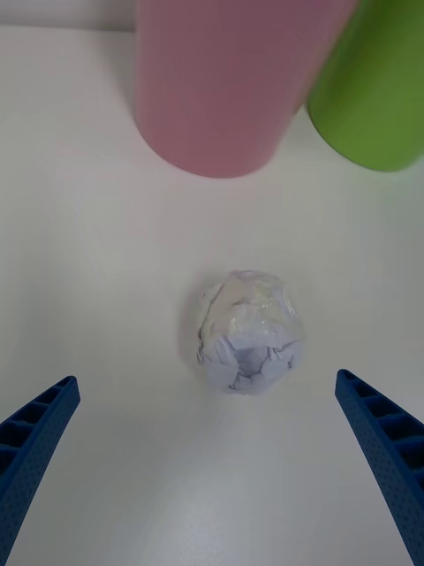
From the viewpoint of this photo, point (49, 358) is 23.2 centimeters away.
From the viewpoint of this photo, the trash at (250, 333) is 20.0 centimeters away.
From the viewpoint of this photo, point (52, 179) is 29.2 centimeters away.
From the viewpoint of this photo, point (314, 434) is 24.8 centimeters away.
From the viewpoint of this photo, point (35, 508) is 19.9 centimeters away.
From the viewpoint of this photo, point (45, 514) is 19.9 centimeters away.
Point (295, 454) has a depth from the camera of 24.0 centimeters.
